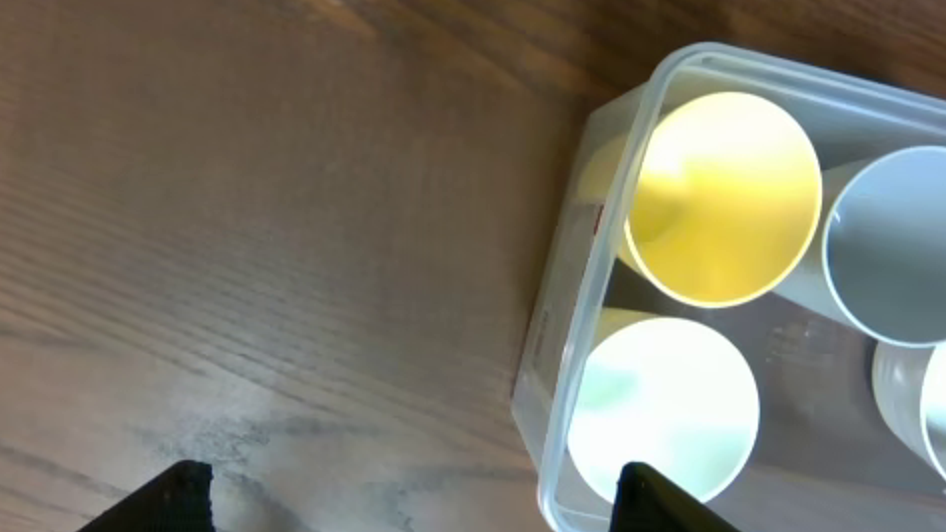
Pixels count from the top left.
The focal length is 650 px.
Gripper frame: the container near column 835, row 497's up/down offset from the tool axis?
A: up 197 mm
B: down 197 mm
-> B: down 197 mm
Distance between end-effector fingertips and the white cup near column 907, row 269?
A: 617 mm
B: 283 mm
-> B: 283 mm
Is the gripper going to be short of the container near column 835, row 497 even after moving 290 mm in the direction it points?
A: No
B: Yes
-> A: No
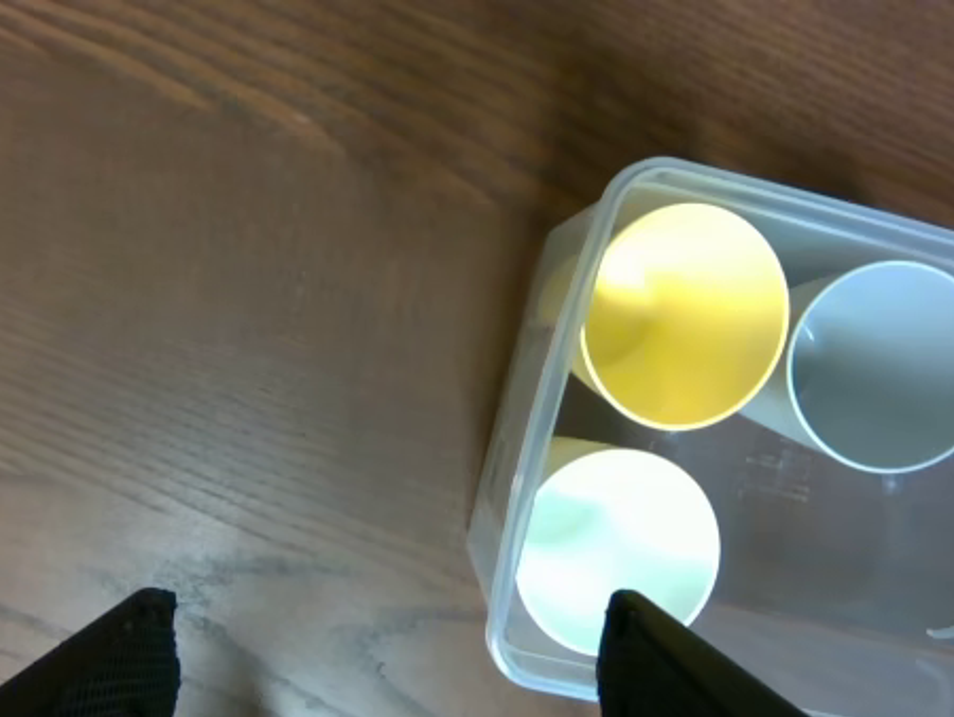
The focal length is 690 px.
Distance between end-effector fingertips and the container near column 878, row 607?
A: 670 mm
B: 375 mm
-> B: 375 mm
Is the gripper going to be short of the white cup near column 878, row 391 even after moving 100 mm in the direction it points?
A: Yes
B: No
-> A: Yes
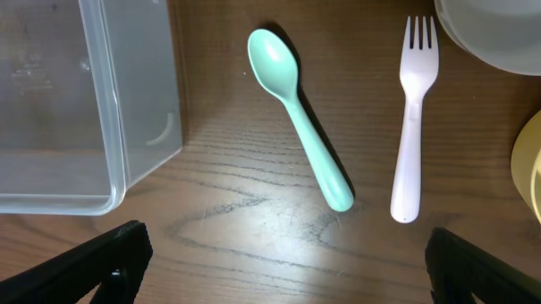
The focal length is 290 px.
Distance between end-effector fingertips and the container near column 90, row 121?
A: 257 mm
B: 394 mm
-> A: 257 mm
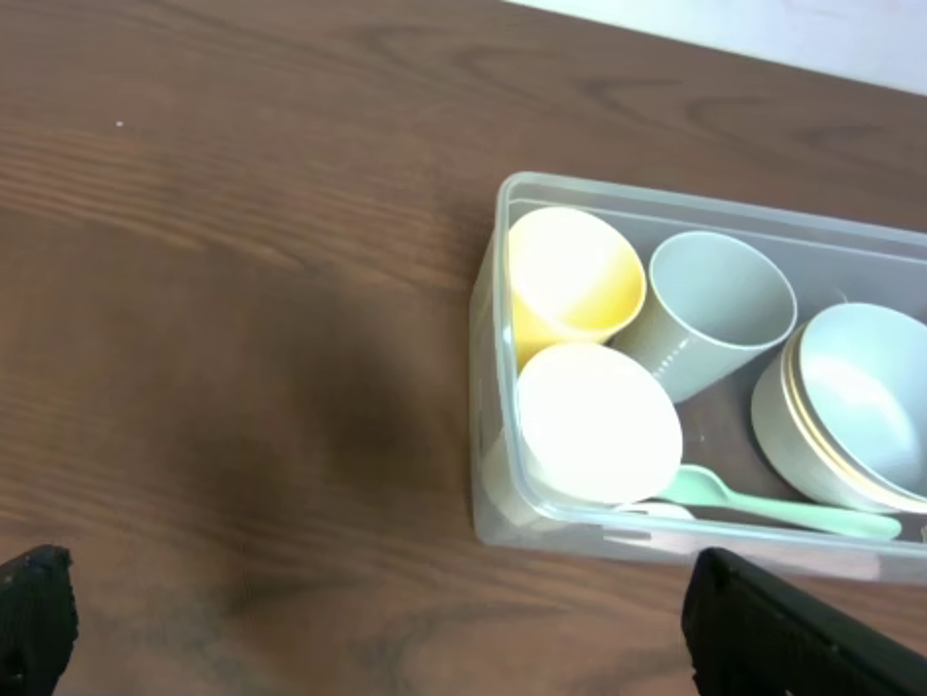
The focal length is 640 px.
Distance between end-effector fingertips and the container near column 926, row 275?
A: 436 mm
B: 123 mm
C: 231 mm
D: 65 mm
-> A: 436 mm
